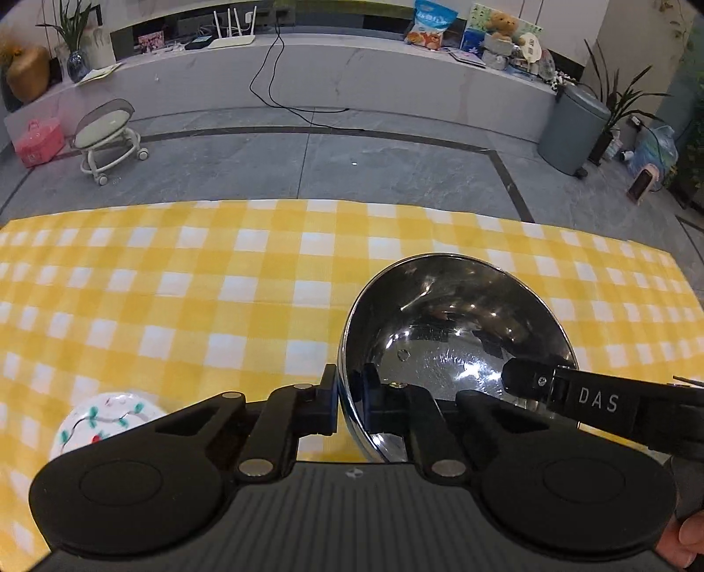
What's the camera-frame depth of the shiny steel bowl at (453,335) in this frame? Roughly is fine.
Approximately 7 inches

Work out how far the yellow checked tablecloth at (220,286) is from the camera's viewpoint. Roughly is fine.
Approximately 11 inches

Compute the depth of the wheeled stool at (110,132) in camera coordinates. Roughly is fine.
Approximately 34 inches

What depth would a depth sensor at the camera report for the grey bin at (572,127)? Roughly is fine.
Approximately 42 inches

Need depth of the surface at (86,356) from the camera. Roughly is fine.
Approximately 9 inches

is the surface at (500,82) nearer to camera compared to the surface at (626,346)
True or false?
False

